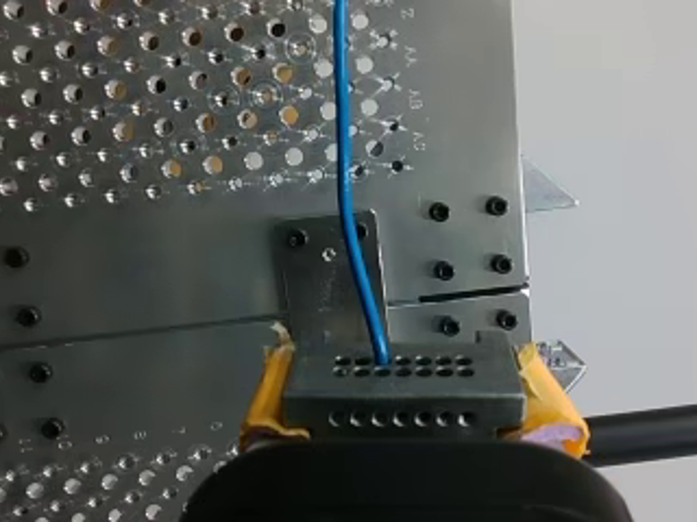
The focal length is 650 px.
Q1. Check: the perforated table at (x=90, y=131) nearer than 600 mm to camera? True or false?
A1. True

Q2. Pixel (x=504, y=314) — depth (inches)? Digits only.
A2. 13.2

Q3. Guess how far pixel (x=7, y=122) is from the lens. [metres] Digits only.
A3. 0.330

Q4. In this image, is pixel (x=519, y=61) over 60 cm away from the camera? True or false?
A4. False

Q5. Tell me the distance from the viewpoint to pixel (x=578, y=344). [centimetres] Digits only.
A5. 37.9

